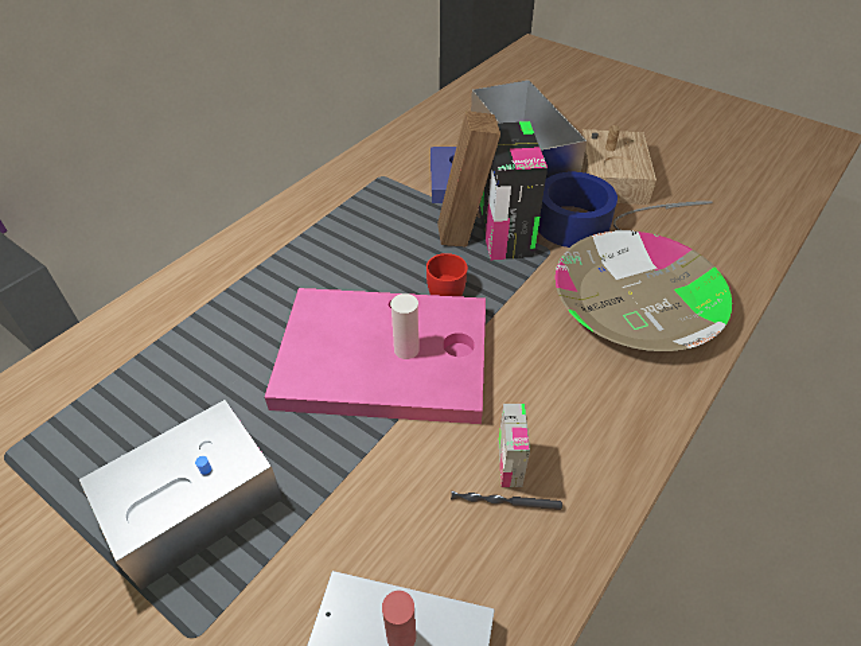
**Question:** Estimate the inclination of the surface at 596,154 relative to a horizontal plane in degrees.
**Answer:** 0°

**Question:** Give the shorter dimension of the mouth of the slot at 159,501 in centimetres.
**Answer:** 2.3cm

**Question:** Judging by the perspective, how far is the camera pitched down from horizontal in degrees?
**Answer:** 47°

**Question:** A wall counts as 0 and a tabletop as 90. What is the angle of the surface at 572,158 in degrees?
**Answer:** 0°

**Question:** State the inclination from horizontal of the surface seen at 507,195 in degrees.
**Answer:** 90°

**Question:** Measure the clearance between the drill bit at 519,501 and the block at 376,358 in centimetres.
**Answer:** 7.6cm

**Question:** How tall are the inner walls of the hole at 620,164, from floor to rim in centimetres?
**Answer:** 0.4cm

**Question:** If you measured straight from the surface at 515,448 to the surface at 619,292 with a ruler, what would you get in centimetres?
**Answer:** 29.3cm

